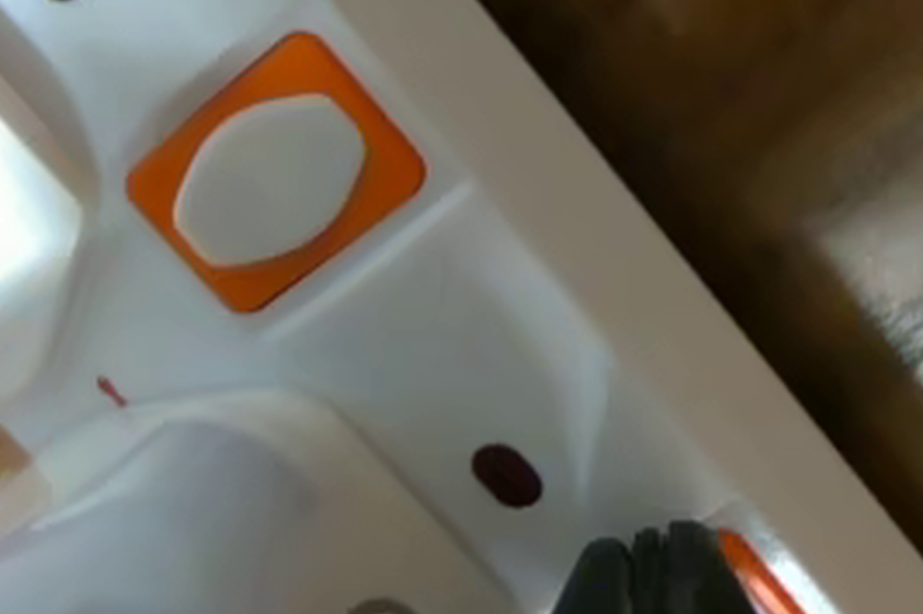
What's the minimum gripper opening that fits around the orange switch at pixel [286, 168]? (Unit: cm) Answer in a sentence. Side to side, the width of the orange switch at pixel [286, 168] is about 1.6 cm.
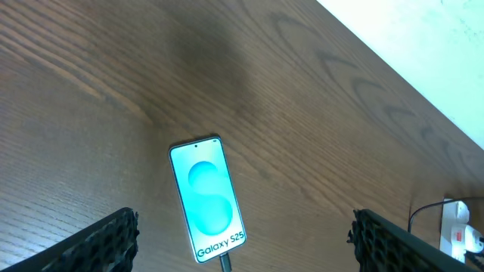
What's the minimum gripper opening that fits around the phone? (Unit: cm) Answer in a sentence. Side to side, the width of the phone is about 6.7 cm.
